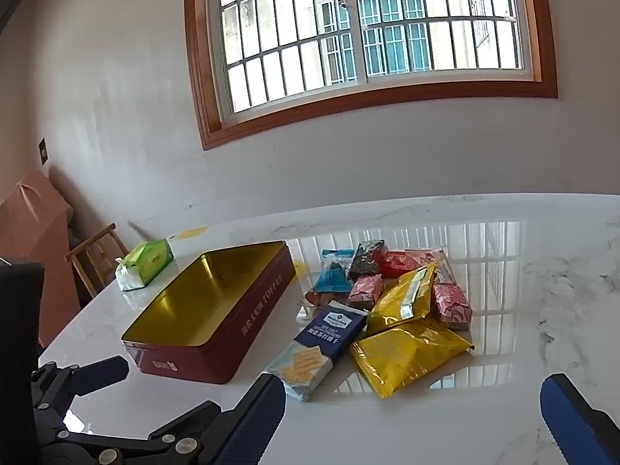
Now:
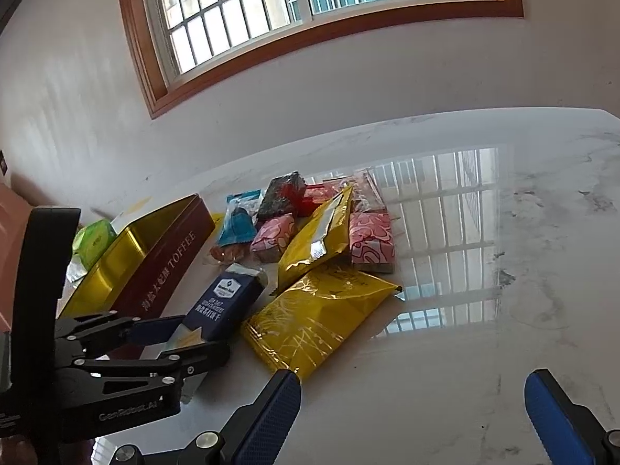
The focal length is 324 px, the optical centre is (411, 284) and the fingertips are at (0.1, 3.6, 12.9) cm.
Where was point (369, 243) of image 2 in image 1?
[457, 308]
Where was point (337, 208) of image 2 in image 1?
[423, 280]
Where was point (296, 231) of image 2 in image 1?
[384, 290]
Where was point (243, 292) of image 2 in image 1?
[356, 325]
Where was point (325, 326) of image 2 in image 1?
[417, 361]
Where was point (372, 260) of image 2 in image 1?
[457, 320]
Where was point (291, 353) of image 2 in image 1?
[387, 374]
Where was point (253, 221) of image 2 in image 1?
[346, 275]
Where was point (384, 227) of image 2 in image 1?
[462, 296]
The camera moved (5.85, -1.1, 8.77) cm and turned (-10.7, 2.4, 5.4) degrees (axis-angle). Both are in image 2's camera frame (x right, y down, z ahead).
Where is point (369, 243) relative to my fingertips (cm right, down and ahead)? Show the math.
In image 1: (457, 308)
Lens distortion: small
Without the rotation = (457, 308) rotated by (10.7, -2.4, -5.4) degrees = (443, 244)
Disparity in x = 443 − 369 = 74 px
Pixels from centre = 443 − 411 = 32 px
Depth = (focal length × move right − pixels from centre × move ahead) / disparity = (324 × 5.85 − 32 × 8.77) / 74 = (1895.4 − 280.64) / 74 = 1614.76 / 74 = 21.8 cm
Right of the camera = (x − centre x) × depth / focal length = (369 − 411) × 21.8 / 324 = -2.8 cm
Down from the camera = (y − centre y) × depth / focal length = (243 − 284) × 21.8 / 324 = -2.8 cm
From the fingertips = (right, down, depth) − fingertips = (-2.8, -2.8, 21.8) − (0.1, 3.6, 12.9) = (-2.9, -6.4, 8.9) cm
Would closing now pinch that exact spot? no
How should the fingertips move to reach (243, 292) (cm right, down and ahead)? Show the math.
In image 1: (356, 325)
Lens distortion: too large to triangulate
Depth ≈ 21.1 cm
Right of the camera ≈ -12.1 cm
Down from the camera ≈ 0.6 cm
From the fingertips = (right, down, depth) − fingertips = (-12.1, 0.6, 21.1) − (0.1, 3.6, 12.9) = (-12.2, -3.0, 8.2) cm
Would closing now pinch that exact spot? no
